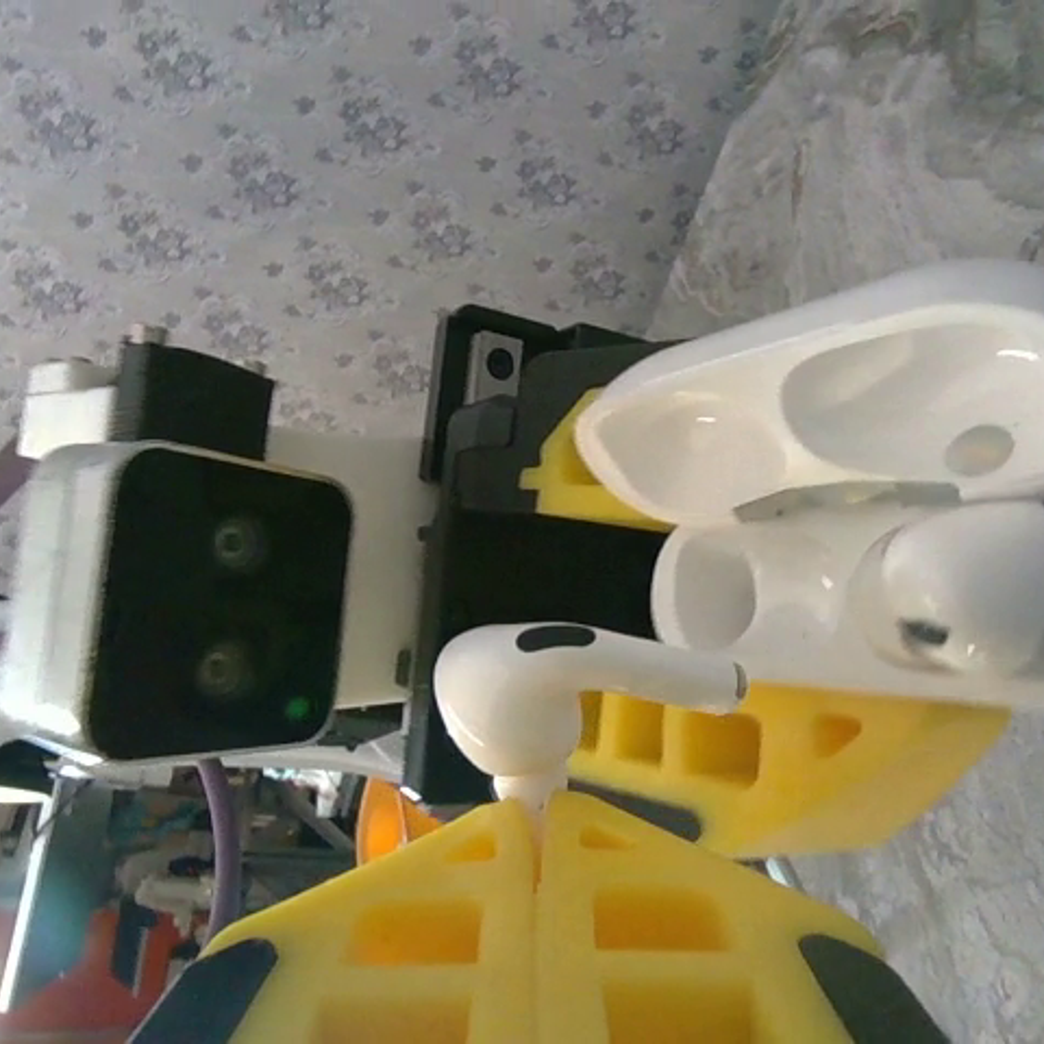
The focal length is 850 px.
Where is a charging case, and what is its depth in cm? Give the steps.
Location: (801, 433)
Edges: (824, 298), (952, 698)
Apparent span = √((952 - 824)² + (698 - 298)²) = 420 px
Physical span ≈ 4.1 cm
Distance = focal length · physical span / apparent span = 850 · 4.1 / 420 = 8.3 cm
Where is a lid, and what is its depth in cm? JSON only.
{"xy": [962, 375], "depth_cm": 7.6}
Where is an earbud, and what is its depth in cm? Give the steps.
Location: (995, 588)
Edges: (998, 503), (998, 675)
Apparent span = 675 - 503 = 172 px
Physical span ≈ 1.6 cm
Distance = focal length · physical span / apparent span = 850 · 1.6 / 172 = 7.9 cm
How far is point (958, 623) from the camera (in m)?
0.078
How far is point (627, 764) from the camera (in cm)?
10.8
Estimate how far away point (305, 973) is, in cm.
6.0
